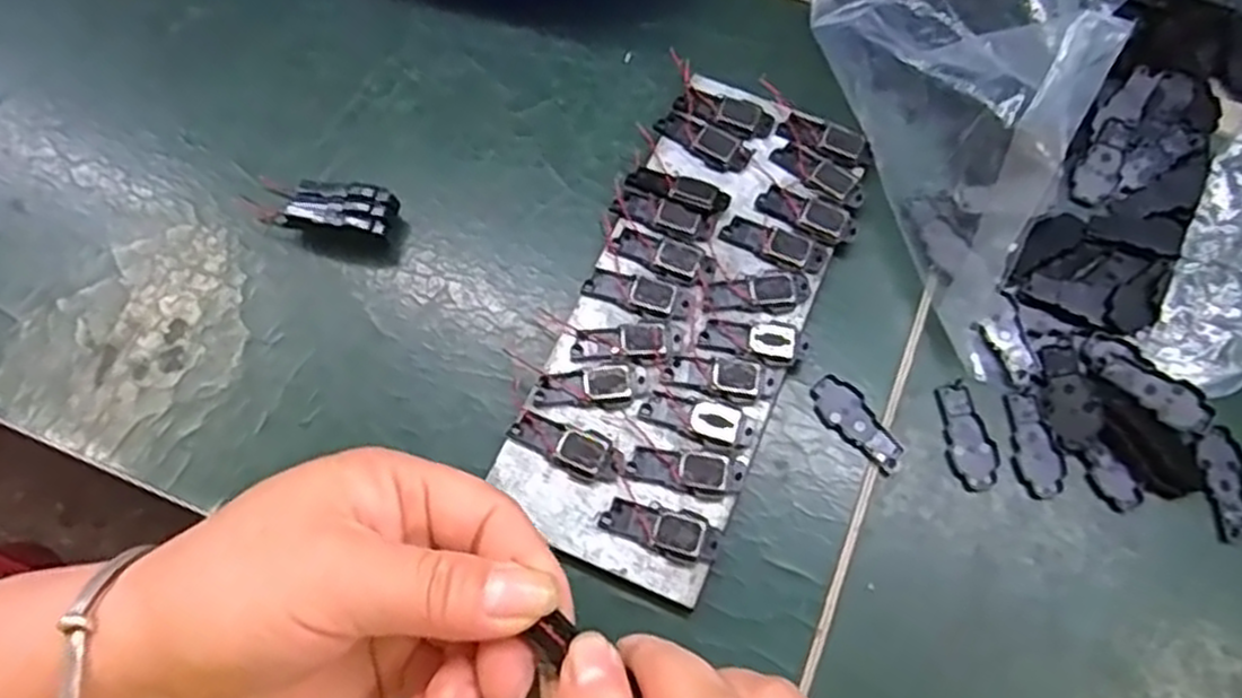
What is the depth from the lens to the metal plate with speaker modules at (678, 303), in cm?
30.9
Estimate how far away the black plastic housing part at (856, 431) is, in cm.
29.8
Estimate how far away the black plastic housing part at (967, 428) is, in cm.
29.7
